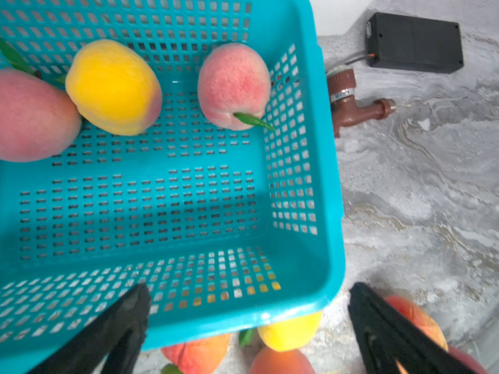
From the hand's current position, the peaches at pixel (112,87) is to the left.
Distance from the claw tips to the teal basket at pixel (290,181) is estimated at 13.3 centimetres.
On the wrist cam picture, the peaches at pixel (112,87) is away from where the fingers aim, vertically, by 7.2 centimetres up.
